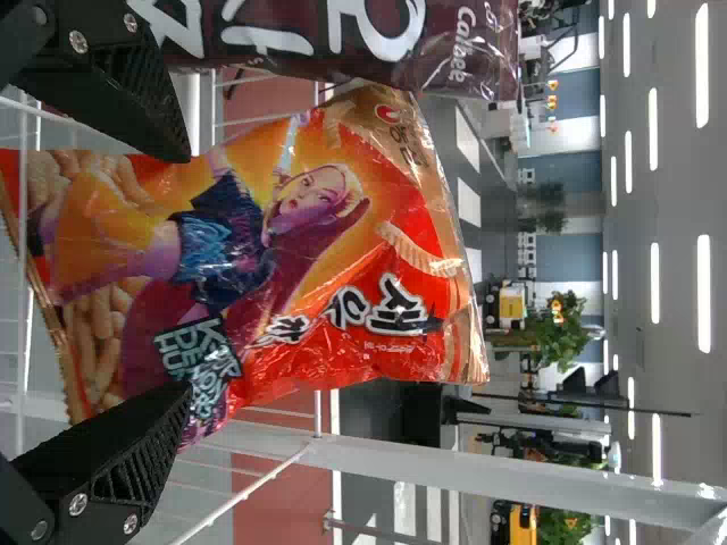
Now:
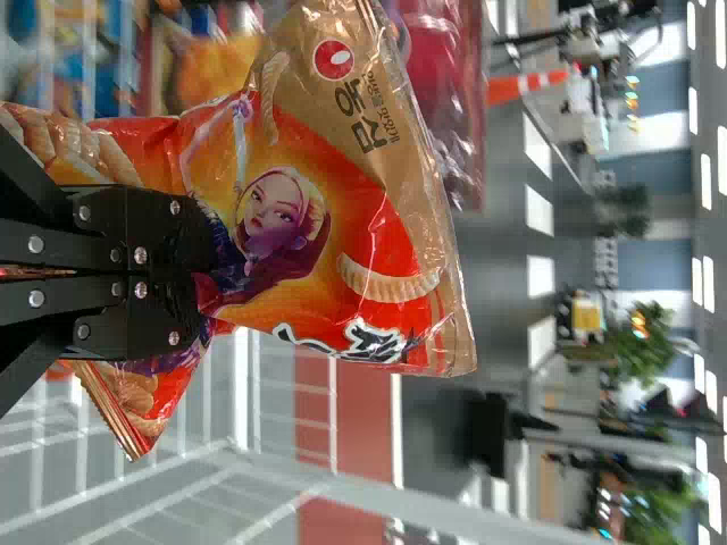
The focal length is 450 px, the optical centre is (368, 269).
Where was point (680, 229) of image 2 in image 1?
[591, 225]
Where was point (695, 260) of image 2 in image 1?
[605, 254]
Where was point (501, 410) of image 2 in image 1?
[435, 396]
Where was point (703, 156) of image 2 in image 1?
[612, 157]
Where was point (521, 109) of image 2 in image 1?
[454, 104]
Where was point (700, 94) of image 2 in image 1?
[608, 100]
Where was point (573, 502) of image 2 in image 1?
hidden
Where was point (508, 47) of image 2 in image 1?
hidden
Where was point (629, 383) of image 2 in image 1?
[548, 366]
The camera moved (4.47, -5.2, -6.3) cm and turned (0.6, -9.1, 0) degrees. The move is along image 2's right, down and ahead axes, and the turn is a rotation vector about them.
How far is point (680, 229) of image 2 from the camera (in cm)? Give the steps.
Match in image 1: (591, 225)
Lens distortion: small
Without the rotation = (591, 225) rotated by (-0.6, 9.1, 0) degrees = (688, 226)
Disparity in x = 688 - 680 = 8 px, too small to triangulate
Estimated depth ≈ 541.3 cm
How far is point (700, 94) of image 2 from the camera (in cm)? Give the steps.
Match in image 1: (608, 100)
Lens distortion: small
Without the rotation = (608, 100) rotated by (-0.6, 9.1, 0) degrees = (708, 88)
Disparity in x = 708 - 700 = 8 px, too small to triangulate
Estimated depth ≈ 505.2 cm
